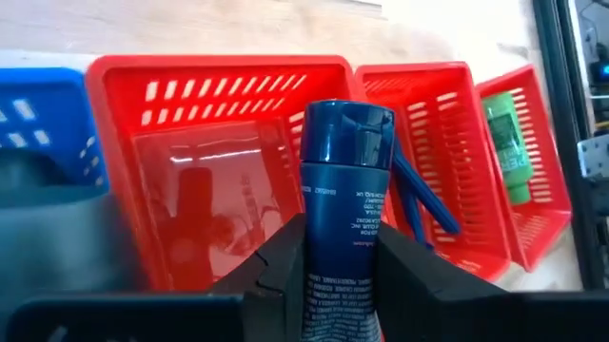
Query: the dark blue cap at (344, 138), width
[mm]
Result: 17 mm
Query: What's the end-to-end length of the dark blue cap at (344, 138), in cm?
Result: 2.6 cm
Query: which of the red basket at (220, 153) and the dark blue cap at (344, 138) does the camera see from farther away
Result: The red basket
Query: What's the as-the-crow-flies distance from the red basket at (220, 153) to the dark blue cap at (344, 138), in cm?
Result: 12.4 cm
